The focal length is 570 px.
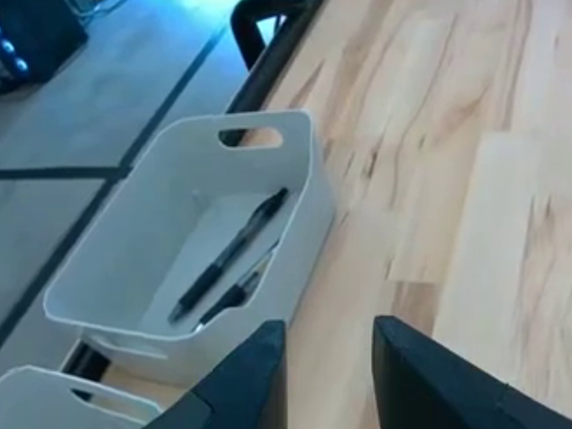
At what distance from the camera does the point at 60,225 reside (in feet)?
7.14

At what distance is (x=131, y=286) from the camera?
424mm

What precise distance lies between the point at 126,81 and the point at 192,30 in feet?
1.55

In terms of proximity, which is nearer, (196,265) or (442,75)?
(196,265)

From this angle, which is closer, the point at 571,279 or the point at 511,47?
the point at 571,279

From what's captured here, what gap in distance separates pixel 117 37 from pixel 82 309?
3330mm

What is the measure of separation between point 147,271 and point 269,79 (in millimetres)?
270

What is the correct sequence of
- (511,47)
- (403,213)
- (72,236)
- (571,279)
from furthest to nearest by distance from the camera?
(72,236), (511,47), (403,213), (571,279)

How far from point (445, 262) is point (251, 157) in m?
0.18

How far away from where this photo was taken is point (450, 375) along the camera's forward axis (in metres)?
0.08

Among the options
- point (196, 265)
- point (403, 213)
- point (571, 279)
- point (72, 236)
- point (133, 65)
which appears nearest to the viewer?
point (571, 279)

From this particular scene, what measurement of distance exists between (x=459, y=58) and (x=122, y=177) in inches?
75.60

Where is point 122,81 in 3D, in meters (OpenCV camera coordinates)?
(-0.842, -0.683, 2.925)

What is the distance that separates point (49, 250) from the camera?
6.854 feet

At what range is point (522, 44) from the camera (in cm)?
51.0

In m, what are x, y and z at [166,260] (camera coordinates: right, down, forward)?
(-0.098, 0.038, 0.458)

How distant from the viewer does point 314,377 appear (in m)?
0.35

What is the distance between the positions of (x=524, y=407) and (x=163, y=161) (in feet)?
1.35

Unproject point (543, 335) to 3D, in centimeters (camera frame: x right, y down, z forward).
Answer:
(14.4, 6.8, 31.5)

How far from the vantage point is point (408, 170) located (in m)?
0.45

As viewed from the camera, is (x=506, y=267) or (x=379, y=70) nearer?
(x=506, y=267)

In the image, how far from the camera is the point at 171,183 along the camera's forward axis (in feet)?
1.52

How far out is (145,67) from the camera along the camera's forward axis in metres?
2.95
